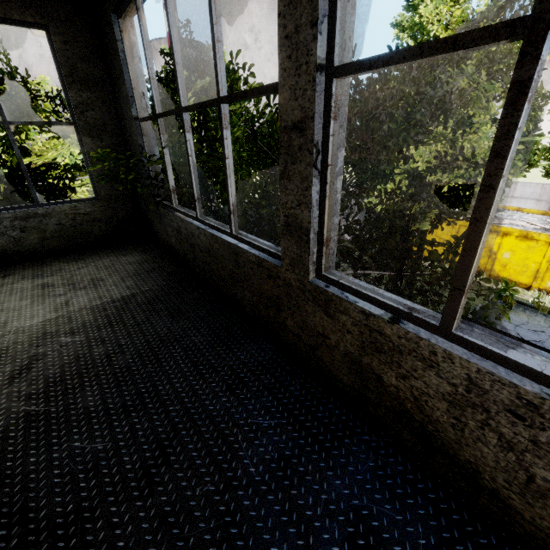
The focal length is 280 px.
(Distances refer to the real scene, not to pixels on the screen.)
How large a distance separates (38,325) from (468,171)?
742cm

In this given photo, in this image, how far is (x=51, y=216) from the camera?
4.99 metres

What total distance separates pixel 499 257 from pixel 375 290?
14.8 meters

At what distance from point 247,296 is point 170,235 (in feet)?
7.83

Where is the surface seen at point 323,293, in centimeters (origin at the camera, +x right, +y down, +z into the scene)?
(36, 14, 204)

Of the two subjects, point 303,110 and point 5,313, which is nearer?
point 303,110

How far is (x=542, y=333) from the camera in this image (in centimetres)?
973

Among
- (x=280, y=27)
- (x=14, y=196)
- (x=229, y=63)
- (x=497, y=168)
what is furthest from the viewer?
(x=14, y=196)

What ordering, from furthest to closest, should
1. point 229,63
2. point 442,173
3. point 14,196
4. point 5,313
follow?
point 14,196, point 442,173, point 229,63, point 5,313

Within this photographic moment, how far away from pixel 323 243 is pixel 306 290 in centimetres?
42

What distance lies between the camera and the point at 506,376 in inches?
49.0

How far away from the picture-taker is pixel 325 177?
5.92 ft

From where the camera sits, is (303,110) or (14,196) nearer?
(303,110)

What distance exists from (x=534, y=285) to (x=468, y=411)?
49.0 ft

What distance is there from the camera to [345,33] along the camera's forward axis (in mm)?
1586

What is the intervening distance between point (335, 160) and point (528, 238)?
1458 cm

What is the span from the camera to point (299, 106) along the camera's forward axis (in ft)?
5.63

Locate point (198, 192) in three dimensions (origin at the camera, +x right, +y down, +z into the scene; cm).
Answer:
(-99, -108, 359)

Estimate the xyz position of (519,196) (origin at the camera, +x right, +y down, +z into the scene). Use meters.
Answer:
(15.20, -4.89, 17.09)

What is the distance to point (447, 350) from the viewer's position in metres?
1.41

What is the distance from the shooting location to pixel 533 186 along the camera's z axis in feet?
54.0

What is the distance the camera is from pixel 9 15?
3959 mm
